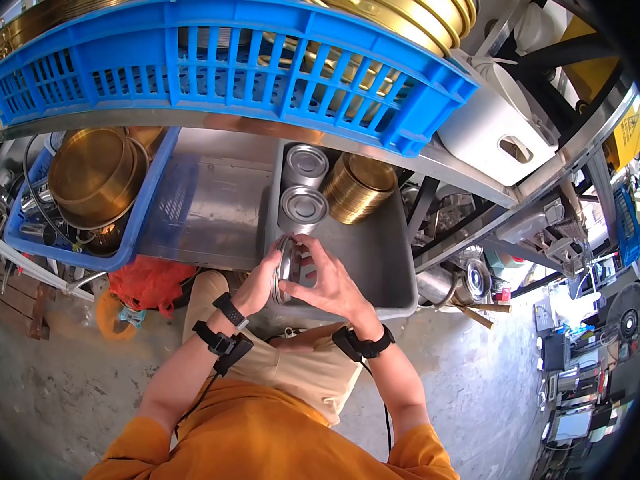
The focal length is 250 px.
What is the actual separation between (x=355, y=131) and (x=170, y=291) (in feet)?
2.614

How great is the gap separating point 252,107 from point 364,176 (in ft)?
1.669

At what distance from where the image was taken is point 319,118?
19.6cm

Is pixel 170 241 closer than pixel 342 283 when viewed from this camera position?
No

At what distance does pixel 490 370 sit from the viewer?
1355 mm

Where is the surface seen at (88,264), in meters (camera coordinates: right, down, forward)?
(-0.435, 0.047, 0.309)

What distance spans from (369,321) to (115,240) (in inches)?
21.79

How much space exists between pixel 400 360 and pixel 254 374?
34.9cm

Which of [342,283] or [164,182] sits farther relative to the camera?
[164,182]

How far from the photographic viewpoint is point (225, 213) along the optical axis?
0.633 m

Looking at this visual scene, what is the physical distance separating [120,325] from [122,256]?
0.817 m

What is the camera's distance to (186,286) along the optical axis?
2.659 ft

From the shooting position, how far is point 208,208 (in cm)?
62.8

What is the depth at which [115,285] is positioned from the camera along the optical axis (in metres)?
0.627

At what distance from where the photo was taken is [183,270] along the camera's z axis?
2.315 feet

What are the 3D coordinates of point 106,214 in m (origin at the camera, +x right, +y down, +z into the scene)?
(-0.464, -0.058, 0.385)

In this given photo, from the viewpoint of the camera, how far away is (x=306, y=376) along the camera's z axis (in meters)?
0.548

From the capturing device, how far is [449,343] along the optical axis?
51.82 inches

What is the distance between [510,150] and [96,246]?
0.839 meters

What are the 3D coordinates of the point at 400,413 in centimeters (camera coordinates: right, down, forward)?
(15.3, 30.6, 33.9)

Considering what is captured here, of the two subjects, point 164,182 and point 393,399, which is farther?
point 164,182
